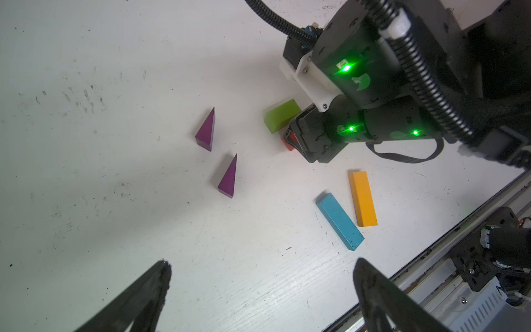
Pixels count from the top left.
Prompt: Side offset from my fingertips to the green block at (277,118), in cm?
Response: 2.6 cm to the right

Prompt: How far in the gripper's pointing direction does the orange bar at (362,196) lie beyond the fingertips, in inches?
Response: about 8.1 in

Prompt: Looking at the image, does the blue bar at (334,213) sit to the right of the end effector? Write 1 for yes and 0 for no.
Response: 1

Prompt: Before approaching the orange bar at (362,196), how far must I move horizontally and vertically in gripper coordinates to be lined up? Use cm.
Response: 17.7 cm to the right; 11.0 cm down

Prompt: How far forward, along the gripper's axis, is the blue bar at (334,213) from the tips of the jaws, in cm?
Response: about 18.0 cm

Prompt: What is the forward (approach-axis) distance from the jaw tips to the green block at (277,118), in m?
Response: about 0.259 m

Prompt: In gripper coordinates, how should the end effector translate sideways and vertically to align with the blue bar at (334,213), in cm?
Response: 12.1 cm to the right; 12.3 cm down

